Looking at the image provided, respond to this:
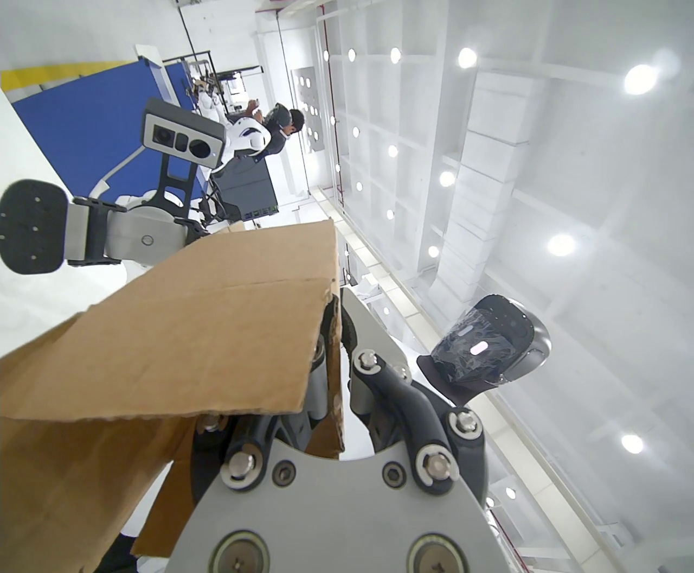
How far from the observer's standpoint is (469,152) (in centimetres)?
354.8

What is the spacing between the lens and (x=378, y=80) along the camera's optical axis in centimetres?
470.9

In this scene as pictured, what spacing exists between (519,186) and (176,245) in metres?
4.212

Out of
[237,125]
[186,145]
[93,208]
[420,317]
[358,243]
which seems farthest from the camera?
[358,243]

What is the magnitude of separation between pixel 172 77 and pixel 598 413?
6.009 meters

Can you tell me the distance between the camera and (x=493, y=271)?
4.063 metres

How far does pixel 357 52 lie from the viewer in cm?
492.9

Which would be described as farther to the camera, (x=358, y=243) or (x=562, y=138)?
(x=358, y=243)

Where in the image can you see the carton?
[190, 337]

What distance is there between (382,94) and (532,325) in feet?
18.958

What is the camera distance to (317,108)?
6.495 meters

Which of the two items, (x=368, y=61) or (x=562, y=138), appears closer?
(x=562, y=138)

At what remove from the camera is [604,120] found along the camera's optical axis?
2.281m

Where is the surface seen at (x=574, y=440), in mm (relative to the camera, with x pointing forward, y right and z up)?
(3420, 3385, -2094)

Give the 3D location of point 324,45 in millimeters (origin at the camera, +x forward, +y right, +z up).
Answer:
(5660, -305, 5704)

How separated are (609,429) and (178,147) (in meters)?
4.875

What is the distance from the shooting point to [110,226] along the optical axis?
19.0 centimetres

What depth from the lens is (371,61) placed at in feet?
15.345
